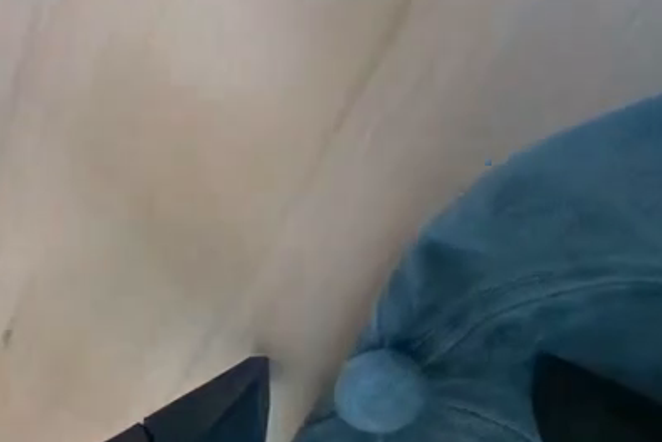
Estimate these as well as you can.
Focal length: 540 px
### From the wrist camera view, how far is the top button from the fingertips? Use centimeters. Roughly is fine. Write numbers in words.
Two centimetres

